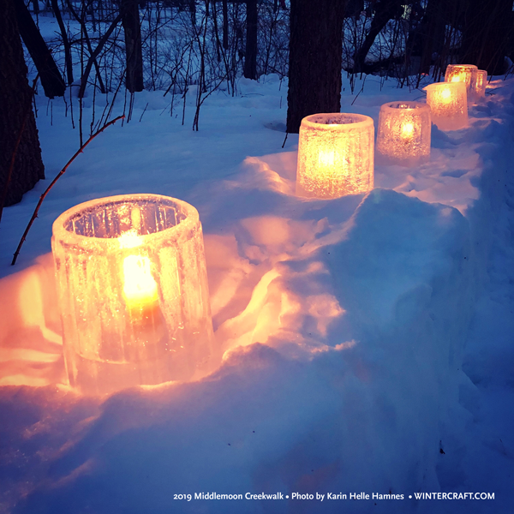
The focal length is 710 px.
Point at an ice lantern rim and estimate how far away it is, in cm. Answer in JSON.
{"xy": [121, 199], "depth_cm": 119.7}
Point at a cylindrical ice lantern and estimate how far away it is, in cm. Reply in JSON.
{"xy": [132, 292], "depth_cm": 108.2}
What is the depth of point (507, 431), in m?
1.25
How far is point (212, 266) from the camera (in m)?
1.45
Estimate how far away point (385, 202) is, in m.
1.48
